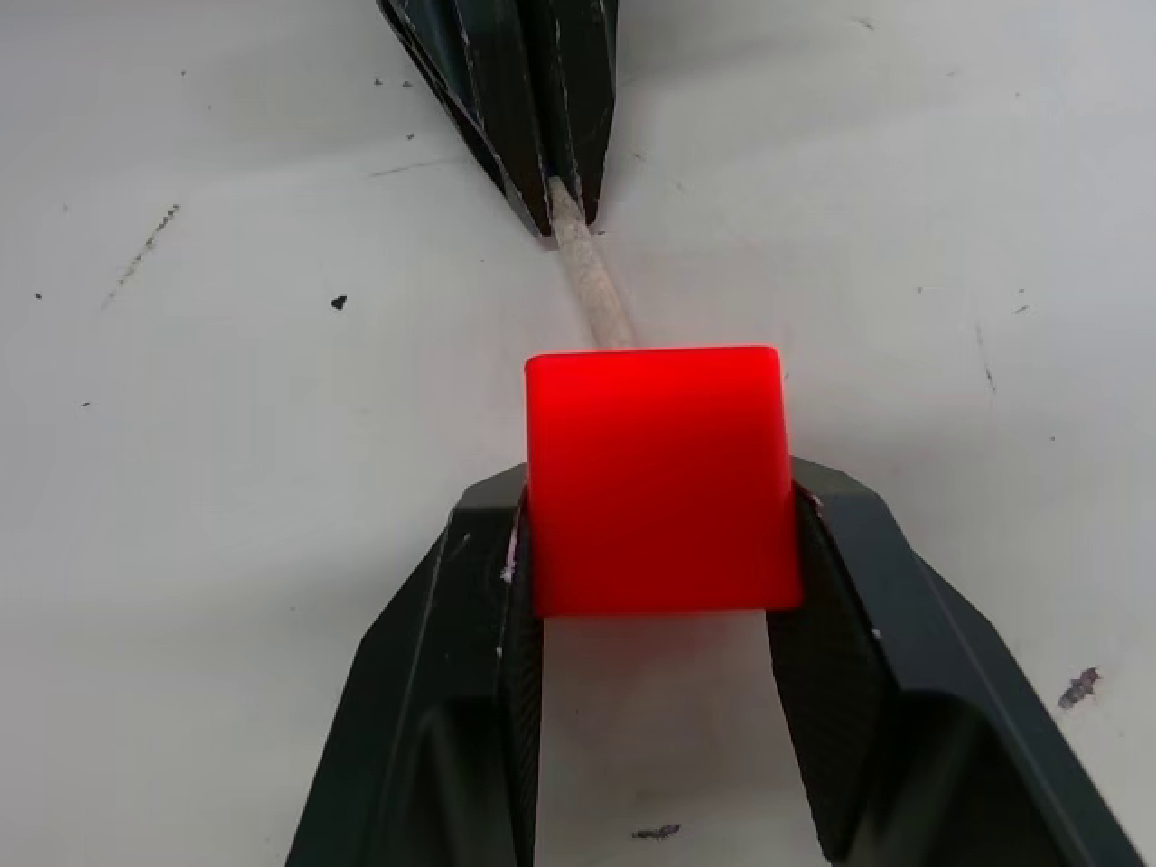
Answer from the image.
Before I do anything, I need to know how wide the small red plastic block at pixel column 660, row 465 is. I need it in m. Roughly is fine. around 0.03 meters
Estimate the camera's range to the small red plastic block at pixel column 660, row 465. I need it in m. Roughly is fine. around 0.08 meters
